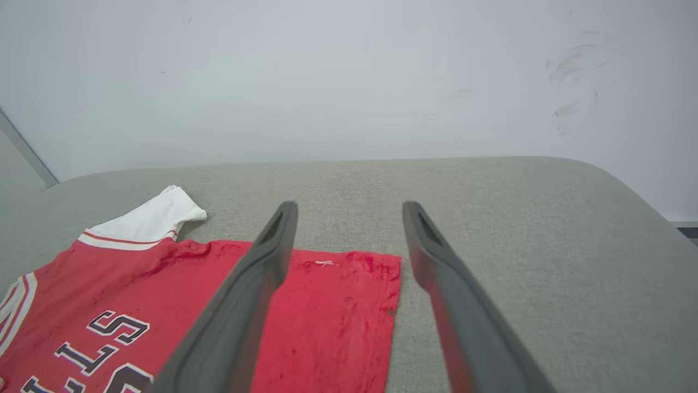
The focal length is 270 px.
How much distance separates the camera from the spot at x=74, y=372? Roughly is fine.
Roughly 0.22 m.

How much distance separates the camera from the spot at x=361, y=90? Roughly is fine.
Roughly 0.56 m.

How much distance separates the camera from the spot at x=155, y=197? Roughly is fine.
Roughly 0.41 m.

